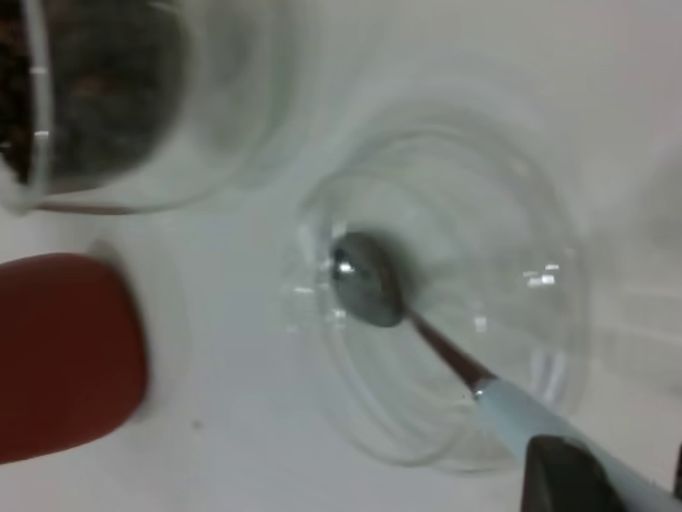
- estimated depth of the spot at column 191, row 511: 0.361 m
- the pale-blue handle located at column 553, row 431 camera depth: 0.133 m
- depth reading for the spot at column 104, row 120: 0.205 m
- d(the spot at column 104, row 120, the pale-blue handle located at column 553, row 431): 0.136 m
